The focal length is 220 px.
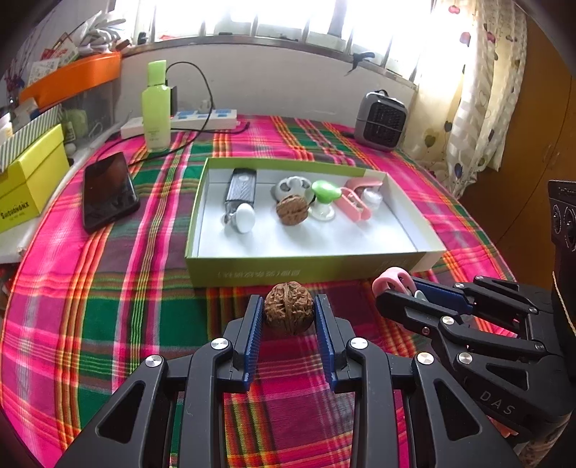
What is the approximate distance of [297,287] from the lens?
0.117m

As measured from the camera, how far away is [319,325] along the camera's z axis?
97mm

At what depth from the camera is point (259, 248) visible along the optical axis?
194 millimetres

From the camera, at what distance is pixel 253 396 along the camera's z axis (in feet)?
0.375

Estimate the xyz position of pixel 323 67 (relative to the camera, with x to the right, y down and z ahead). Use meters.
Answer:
(0.100, -0.507, 0.480)

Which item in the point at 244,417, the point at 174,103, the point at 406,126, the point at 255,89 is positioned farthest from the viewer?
the point at 406,126

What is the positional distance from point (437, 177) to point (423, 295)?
2.425ft

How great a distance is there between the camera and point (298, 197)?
20.9cm

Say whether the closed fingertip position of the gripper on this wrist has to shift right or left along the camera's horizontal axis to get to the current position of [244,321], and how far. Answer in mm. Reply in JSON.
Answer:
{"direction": "left", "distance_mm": 19}

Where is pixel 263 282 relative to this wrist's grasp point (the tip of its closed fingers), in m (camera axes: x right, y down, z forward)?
(-0.018, -0.007, 0.032)

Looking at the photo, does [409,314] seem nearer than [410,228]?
Yes

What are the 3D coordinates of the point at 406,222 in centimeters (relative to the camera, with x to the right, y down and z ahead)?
(14.9, -2.8, 25.0)

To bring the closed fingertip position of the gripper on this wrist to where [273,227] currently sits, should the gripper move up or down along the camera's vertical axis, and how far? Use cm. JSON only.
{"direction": "up", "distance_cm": 5.2}

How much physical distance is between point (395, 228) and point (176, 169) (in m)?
0.297

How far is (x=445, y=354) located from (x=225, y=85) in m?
0.666

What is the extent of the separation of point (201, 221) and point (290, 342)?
0.434 feet

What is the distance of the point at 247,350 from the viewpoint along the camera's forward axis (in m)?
0.076

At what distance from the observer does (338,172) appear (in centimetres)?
26.9

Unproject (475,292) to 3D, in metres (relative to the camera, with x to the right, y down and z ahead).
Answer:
(0.122, 0.031, 0.104)

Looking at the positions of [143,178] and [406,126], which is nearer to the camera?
[143,178]

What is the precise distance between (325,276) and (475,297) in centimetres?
11.6

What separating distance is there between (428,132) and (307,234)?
70.3 centimetres

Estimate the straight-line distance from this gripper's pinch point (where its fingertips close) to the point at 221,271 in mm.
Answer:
50

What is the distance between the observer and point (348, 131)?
0.508m

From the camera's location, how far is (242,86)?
1.589ft

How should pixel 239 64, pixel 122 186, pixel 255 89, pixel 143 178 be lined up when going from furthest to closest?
pixel 255 89 → pixel 239 64 → pixel 143 178 → pixel 122 186

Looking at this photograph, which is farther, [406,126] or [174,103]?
[406,126]
